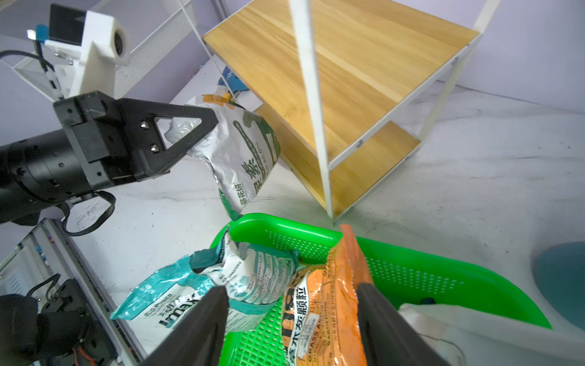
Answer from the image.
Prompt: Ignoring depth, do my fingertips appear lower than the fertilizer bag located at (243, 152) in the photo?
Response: yes

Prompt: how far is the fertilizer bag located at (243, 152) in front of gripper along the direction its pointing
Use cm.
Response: 16.0

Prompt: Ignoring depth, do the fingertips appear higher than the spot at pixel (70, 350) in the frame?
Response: yes

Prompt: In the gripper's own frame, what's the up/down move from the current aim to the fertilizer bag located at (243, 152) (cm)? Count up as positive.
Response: 0.8

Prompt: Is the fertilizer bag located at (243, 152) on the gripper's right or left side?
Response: left

